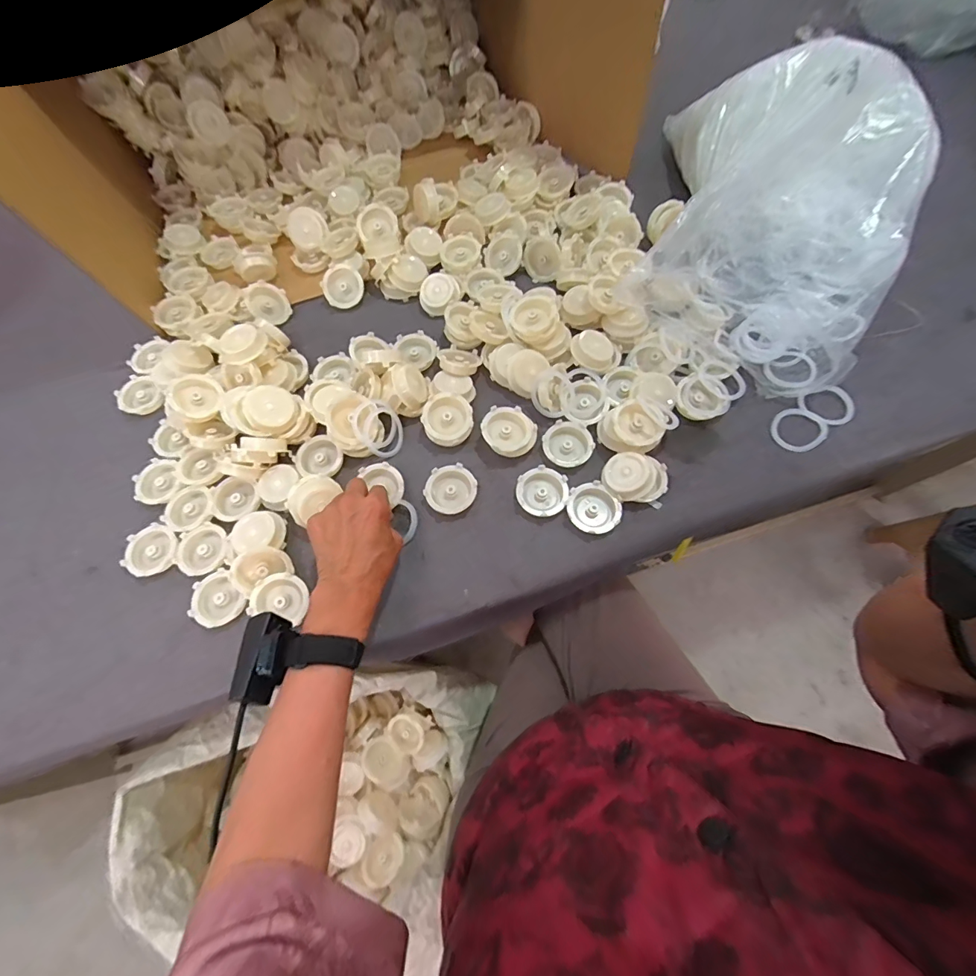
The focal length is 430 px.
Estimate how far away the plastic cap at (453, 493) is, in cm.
50.1
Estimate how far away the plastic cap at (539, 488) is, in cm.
49.5
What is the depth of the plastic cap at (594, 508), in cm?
48.6
